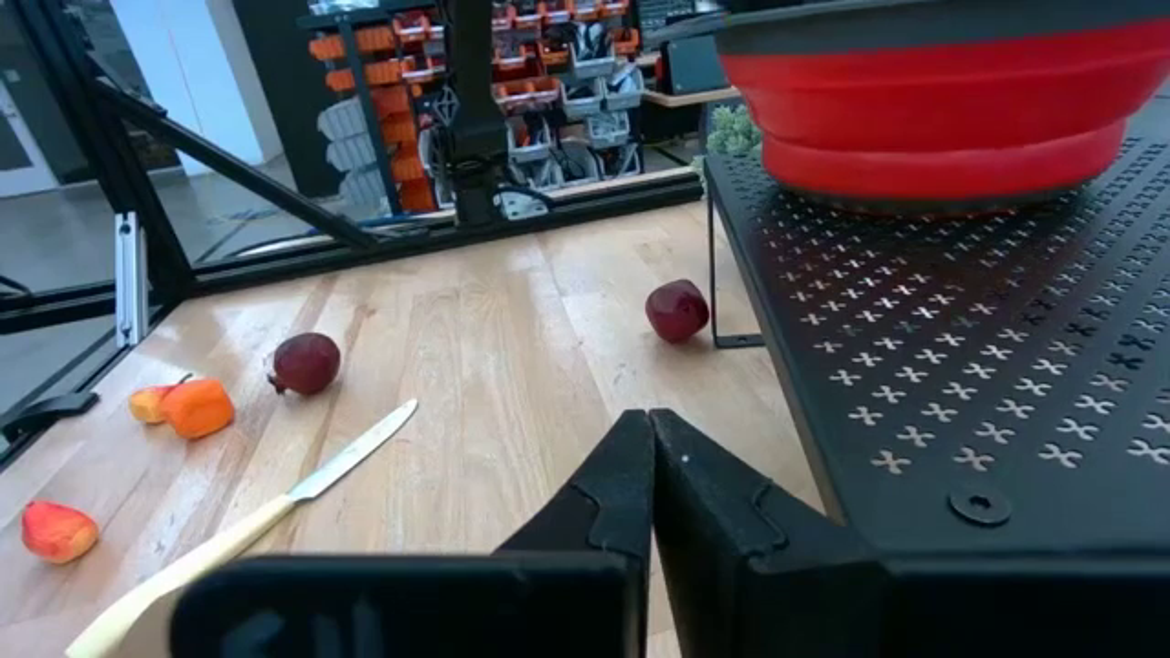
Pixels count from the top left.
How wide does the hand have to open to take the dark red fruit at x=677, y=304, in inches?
1.6 inches

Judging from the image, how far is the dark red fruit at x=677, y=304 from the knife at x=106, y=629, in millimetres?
361 millimetres

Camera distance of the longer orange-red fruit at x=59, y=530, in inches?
12.5 inches

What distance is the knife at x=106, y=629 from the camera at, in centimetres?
26.4 centimetres

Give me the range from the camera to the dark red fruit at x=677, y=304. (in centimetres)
42.5 centimetres

